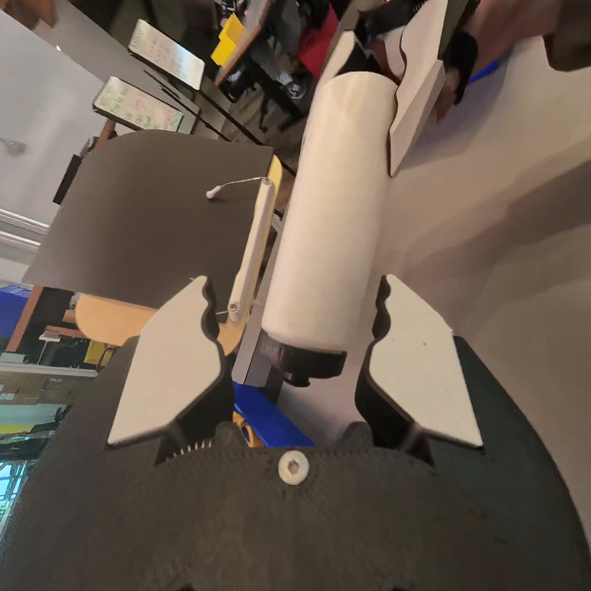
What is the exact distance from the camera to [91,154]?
462mm

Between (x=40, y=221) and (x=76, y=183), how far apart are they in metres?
4.033

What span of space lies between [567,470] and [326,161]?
0.310m

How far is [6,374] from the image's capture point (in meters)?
3.340

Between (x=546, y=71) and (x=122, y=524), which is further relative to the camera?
(x=546, y=71)

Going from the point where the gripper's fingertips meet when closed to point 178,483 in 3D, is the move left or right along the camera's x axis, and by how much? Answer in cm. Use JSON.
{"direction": "left", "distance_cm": 2.3}

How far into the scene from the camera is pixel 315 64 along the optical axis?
221.8 centimetres

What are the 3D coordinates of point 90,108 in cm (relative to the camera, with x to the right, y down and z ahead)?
(-279.6, -254.4, 337.9)

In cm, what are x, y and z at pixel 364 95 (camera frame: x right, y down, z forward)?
(4.5, -12.9, 16.1)

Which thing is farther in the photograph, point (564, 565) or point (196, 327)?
point (196, 327)

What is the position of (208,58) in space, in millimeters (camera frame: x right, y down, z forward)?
(-807, -2197, 2294)

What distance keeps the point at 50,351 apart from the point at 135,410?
15.968 feet

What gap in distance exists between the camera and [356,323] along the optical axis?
0.574 feet

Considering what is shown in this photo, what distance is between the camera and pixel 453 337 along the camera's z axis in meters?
0.086

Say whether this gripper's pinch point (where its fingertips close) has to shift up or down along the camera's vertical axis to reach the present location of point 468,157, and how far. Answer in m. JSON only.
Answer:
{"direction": "up", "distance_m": 0.178}

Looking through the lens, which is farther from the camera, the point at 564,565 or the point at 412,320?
the point at 412,320

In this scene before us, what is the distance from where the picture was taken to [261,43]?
207.5 cm

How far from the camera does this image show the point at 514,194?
28.7cm

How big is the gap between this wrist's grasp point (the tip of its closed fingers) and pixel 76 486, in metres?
0.114

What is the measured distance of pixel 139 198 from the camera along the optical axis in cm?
38.5

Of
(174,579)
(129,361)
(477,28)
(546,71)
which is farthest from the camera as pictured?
(546,71)

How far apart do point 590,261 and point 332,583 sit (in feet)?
1.100

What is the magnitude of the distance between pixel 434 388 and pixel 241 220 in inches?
13.53

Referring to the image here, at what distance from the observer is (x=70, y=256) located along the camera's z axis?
380 millimetres

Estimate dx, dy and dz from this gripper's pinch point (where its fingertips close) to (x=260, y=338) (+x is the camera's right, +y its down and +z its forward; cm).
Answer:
(-8.1, 10.8, 42.1)

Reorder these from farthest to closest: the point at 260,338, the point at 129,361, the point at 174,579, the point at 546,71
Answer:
the point at 260,338, the point at 546,71, the point at 129,361, the point at 174,579
